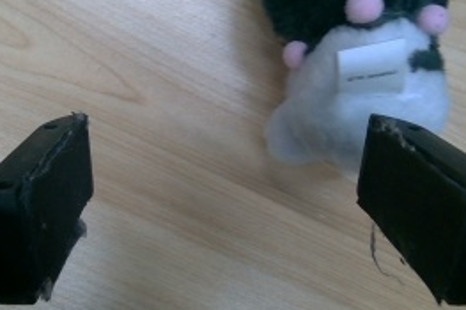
What's the grasp width for the white tag @ (372, 64)? Report lengths in centimetres. Digits only. Answer: 1.8
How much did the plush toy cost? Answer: The photo can't tell me what the plush toy cost.
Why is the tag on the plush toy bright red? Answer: It's white, not red.
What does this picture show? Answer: A plush toy with white and dark fur and pink parts lies on a light wooden surface, between two black gripper fingers.
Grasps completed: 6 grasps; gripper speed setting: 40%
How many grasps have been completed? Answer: 6 grasps have been completed.
